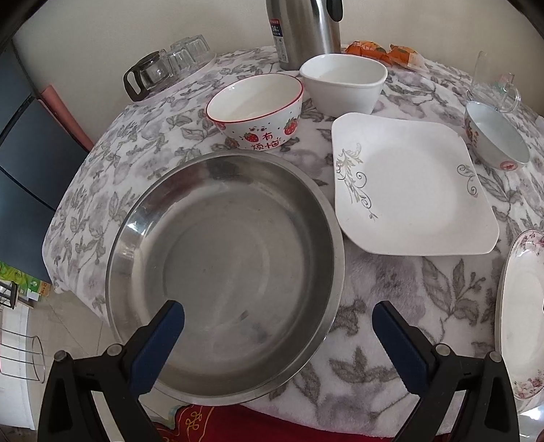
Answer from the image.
Need to know the nearer one: the surface at x=370, y=343 or the surface at x=409, y=376. surface at x=409, y=376
Of the two, the surface at x=134, y=145 and the surface at x=284, y=181, which one is farther back? surface at x=134, y=145
What's the depth to the surface at x=288, y=49? Give it in mm. Roughly is fine. 317
